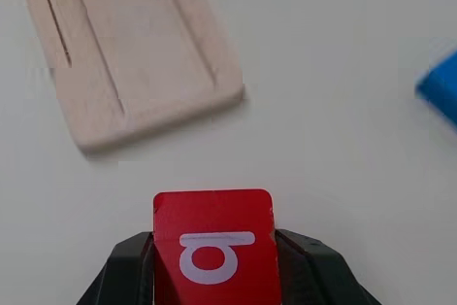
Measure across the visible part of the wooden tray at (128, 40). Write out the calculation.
True size ≈ 6.3 cm
Opposite edges: (49, 67), (213, 13)
Apparent size = √((213 − 49)² + (67 − 13)²) = 173 px
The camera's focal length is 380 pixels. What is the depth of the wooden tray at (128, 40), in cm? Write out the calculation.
Depth = focal length × true size ÷ apparent size = 380 × 6.3 ÷ 173 = 13.8 cm
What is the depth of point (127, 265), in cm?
7.8
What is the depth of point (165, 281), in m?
0.094
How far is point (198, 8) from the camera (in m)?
0.140
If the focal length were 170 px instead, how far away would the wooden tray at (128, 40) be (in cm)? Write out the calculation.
Depth = focal length × true size ÷ apparent size = 170 × 6.3 ÷ 173 = 6.2 cm
